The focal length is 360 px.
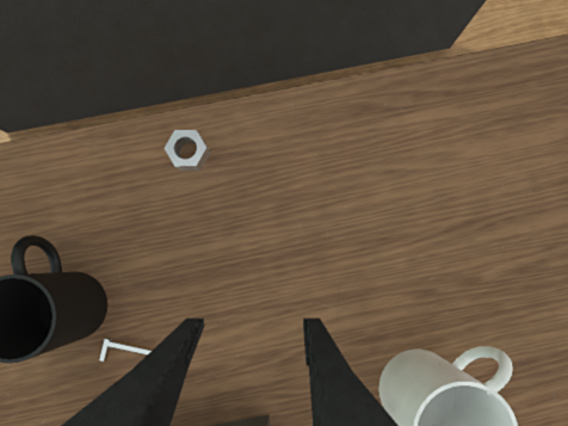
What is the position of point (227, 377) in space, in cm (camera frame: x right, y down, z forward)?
(-6.0, 17.6, 37.7)

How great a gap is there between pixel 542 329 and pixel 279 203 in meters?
0.315

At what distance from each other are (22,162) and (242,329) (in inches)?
11.96

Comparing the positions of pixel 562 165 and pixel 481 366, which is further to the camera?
pixel 562 165

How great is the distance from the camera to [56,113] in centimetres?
104.7

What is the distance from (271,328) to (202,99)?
2.894 feet

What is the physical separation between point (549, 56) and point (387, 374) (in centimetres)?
39.8

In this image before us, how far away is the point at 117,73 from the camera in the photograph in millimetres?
917

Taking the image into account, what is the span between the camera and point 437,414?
1.197ft

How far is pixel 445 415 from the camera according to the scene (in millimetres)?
365

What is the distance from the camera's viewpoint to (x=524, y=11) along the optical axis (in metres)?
1.128

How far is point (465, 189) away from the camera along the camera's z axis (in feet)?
1.314

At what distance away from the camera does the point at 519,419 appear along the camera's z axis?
0.367 m

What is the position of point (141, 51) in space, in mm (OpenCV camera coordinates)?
(-321, -359, 855)

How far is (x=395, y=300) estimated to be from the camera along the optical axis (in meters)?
0.385

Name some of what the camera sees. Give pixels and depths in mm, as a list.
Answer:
- mug (456, 417): 350 mm
- nut (181, 141): 401 mm
- hex key (122, 346): 376 mm
